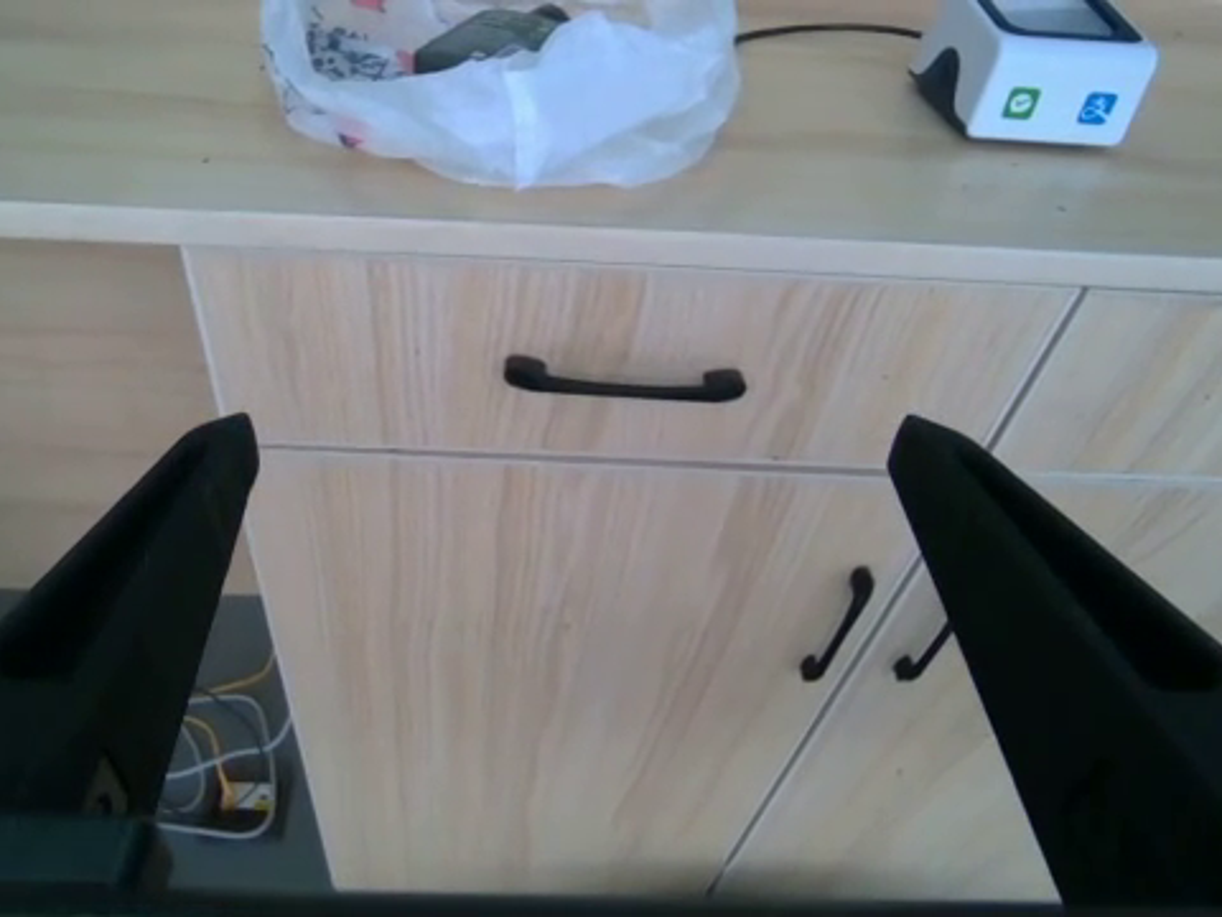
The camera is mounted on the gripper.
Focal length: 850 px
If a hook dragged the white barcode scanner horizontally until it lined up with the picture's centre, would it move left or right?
left
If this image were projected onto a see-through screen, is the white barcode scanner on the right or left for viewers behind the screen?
left
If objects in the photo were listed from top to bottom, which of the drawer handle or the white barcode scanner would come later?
the drawer handle
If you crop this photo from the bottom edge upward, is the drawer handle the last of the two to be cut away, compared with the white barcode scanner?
no
